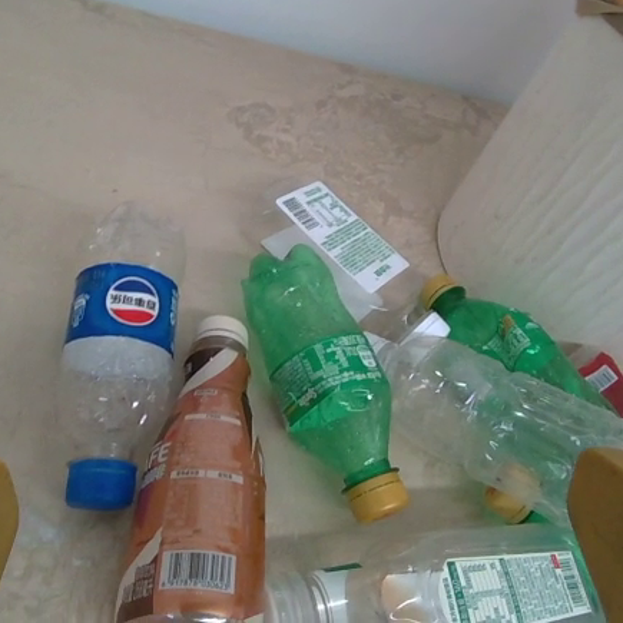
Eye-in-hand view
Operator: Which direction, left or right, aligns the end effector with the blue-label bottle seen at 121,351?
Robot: left
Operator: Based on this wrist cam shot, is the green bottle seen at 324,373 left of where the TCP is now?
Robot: nope
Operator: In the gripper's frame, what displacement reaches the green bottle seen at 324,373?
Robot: 20 mm to the right / 102 mm down / 171 mm forward
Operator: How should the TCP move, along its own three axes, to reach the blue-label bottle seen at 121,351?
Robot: 78 mm to the left / 76 mm down / 151 mm forward
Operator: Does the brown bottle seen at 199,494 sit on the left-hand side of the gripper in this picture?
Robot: yep
